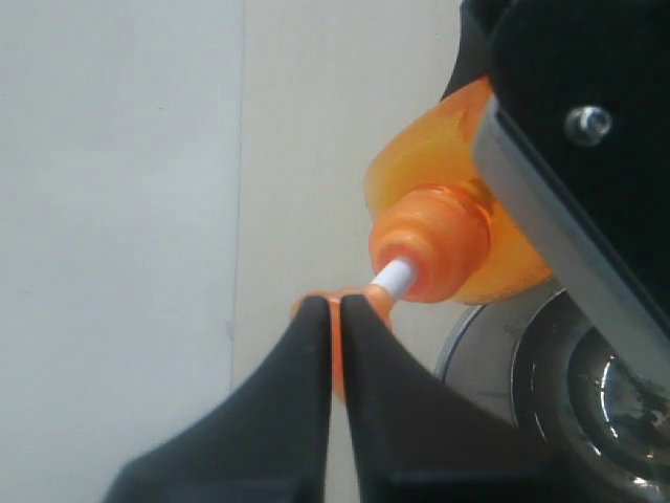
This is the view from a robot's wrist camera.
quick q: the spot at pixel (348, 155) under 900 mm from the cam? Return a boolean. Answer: True
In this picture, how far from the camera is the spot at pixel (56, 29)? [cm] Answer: 41
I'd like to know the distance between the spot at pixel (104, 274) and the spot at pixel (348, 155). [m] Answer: 0.20
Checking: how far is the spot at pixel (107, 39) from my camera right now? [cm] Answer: 41
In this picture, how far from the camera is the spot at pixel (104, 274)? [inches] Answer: 15
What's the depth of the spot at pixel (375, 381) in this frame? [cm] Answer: 8
